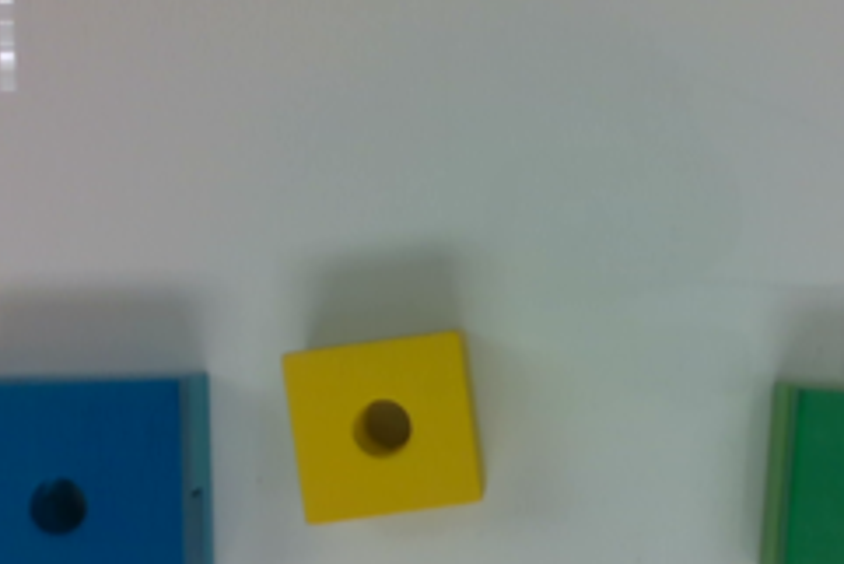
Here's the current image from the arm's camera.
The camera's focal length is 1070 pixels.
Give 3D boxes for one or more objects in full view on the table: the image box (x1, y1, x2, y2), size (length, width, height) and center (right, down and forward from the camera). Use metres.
- yellow block: [284, 333, 483, 522], [0.049, 0.046, 0.030], [-0.009, 0.039, 0.305] m

